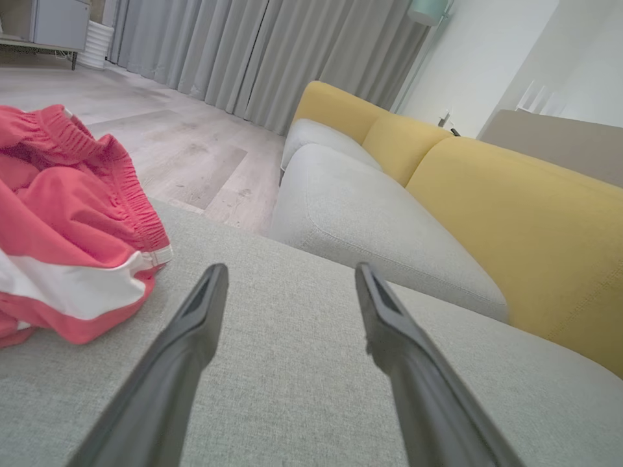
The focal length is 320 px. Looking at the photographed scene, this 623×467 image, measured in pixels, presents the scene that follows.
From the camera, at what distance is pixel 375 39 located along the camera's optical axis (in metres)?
3.338

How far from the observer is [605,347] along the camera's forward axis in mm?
720

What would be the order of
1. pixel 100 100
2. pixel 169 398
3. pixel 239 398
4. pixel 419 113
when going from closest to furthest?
pixel 169 398
pixel 239 398
pixel 100 100
pixel 419 113

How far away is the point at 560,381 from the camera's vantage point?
41.5 cm

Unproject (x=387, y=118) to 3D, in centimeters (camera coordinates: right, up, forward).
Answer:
(57.7, 88.5, 250.9)

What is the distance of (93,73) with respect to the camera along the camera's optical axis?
248.4 cm

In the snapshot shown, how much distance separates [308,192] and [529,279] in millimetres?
597

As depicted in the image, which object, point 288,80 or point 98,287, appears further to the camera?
point 288,80

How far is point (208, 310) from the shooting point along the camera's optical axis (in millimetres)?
80

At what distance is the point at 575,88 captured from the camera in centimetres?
166.5

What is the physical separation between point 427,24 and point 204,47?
7.115 ft

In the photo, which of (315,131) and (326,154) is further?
(315,131)

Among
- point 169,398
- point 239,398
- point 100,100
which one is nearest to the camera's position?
point 169,398

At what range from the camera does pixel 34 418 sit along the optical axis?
0.461 ft

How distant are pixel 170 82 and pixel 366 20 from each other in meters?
2.127

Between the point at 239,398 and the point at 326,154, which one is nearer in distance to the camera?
the point at 239,398

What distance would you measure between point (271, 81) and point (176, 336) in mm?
3750

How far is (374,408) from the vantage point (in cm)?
23.7

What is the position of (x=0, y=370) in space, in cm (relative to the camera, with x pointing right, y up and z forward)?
(-16.8, -7.4, 15.1)

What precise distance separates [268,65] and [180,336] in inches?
147.95

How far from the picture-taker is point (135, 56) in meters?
3.197

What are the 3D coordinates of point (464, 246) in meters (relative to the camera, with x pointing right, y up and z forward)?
(0.508, -0.043, 1.083)

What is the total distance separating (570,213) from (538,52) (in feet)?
4.410
